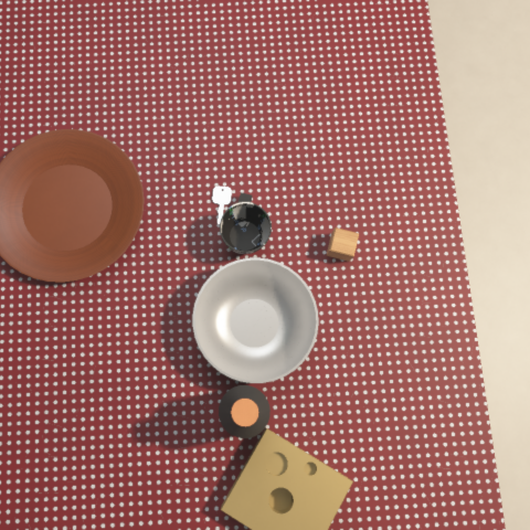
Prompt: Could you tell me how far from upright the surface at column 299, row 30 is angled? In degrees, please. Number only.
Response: 90

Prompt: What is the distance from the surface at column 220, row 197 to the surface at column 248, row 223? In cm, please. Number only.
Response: 6

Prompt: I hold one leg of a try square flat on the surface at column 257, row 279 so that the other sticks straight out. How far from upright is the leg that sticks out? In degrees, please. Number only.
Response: 42

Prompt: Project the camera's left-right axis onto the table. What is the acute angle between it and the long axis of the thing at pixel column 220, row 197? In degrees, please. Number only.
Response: 85

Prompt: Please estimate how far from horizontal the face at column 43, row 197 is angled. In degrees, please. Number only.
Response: 0

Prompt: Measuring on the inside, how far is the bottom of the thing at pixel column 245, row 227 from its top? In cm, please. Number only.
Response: 5

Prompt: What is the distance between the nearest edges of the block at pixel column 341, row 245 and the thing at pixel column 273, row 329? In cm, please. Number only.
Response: 6

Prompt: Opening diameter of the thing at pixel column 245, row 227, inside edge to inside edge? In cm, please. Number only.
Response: 7

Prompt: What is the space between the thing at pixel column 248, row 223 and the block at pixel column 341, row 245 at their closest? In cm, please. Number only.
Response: 8

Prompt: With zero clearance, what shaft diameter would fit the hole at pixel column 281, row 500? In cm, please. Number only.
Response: 3

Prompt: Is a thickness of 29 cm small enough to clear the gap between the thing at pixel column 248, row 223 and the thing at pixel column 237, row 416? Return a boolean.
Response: false

